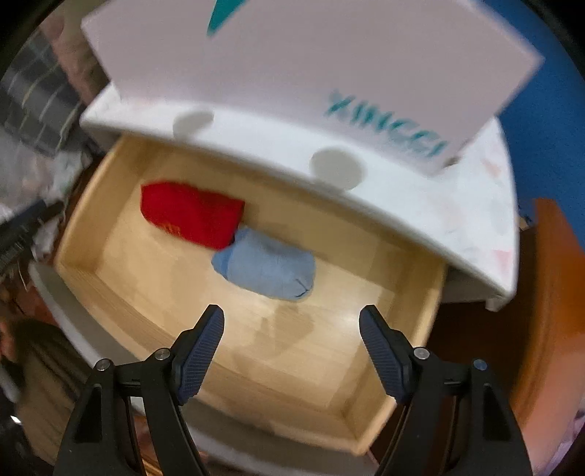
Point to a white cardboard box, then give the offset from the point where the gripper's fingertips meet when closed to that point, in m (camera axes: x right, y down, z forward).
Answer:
[311, 66], offset (0.009, -0.126, -0.045)

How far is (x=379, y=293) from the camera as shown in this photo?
0.827 ft

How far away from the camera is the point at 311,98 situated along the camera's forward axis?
0.106 meters

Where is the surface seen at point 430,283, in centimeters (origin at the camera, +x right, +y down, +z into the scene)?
(13.3, 3.4, 18.5)

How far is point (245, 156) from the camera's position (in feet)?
0.421

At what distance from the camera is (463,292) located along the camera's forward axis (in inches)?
6.66

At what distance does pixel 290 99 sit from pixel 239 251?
0.465 ft

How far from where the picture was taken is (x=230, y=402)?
158 mm

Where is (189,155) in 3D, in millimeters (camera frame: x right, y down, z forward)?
(-149, -135, 287)

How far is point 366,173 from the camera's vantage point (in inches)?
5.02

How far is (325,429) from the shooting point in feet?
0.546

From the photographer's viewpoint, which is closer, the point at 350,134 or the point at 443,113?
the point at 443,113

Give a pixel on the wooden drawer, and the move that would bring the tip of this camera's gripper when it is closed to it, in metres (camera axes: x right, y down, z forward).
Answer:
(421, 330), offset (0.118, 0.038, 0.044)

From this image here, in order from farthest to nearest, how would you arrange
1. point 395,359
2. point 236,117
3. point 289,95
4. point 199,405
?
point 199,405
point 236,117
point 289,95
point 395,359

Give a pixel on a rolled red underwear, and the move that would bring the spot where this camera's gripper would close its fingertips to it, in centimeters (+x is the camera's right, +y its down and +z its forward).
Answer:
(190, 216), offset (-10.6, -7.0, 8.8)

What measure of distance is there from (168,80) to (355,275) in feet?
0.885

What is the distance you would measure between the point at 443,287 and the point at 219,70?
269mm

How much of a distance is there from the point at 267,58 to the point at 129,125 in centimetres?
13.9

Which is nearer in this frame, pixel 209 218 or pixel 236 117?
pixel 236 117

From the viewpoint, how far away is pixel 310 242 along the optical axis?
26.4 centimetres
